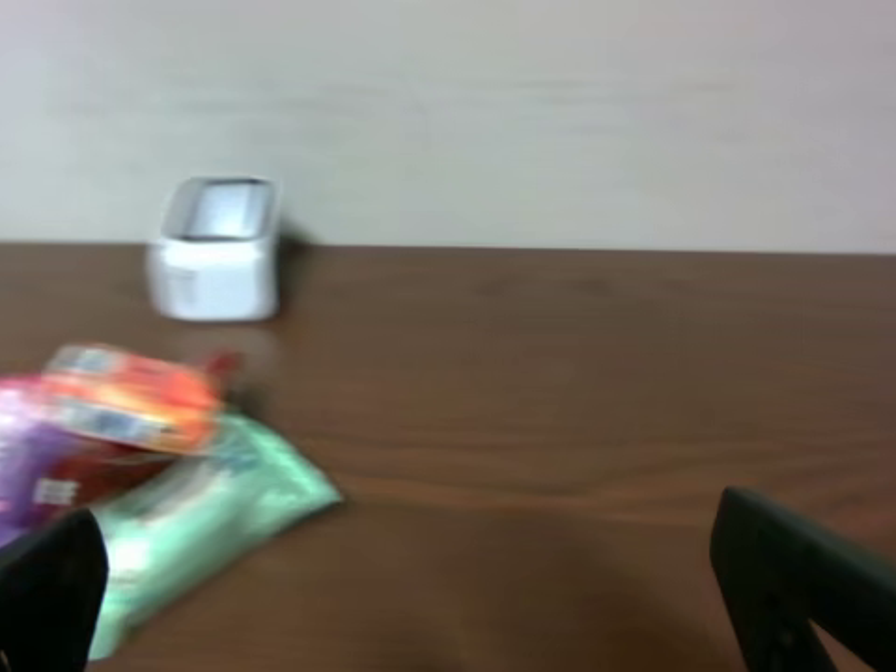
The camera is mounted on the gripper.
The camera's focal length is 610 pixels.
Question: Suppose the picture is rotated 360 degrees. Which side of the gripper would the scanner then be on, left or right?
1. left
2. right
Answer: 1.

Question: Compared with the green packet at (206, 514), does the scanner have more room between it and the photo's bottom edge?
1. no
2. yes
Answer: 2.

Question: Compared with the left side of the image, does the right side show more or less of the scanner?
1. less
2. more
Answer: 1.

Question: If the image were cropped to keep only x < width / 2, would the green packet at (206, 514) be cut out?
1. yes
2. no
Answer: 2.

